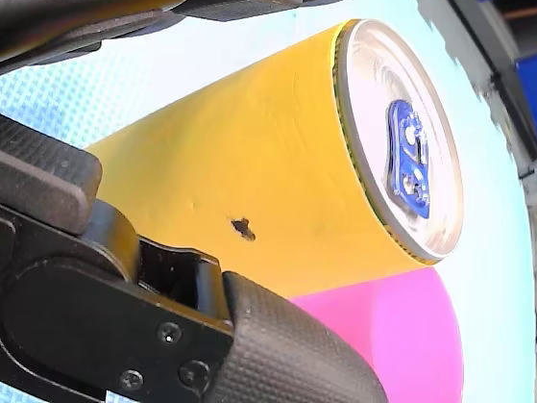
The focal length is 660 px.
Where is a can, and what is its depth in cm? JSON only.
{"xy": [305, 169], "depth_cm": 11.3}
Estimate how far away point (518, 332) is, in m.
0.609
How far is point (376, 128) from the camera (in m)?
0.113
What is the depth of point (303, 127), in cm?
11.2
